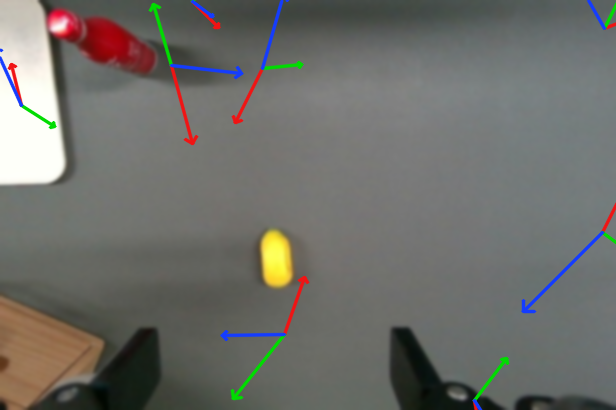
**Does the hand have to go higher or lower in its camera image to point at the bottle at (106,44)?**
up

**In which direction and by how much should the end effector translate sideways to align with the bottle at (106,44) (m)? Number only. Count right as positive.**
-0.196

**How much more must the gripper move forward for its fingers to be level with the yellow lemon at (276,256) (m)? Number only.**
0.397

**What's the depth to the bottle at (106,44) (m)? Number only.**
0.421

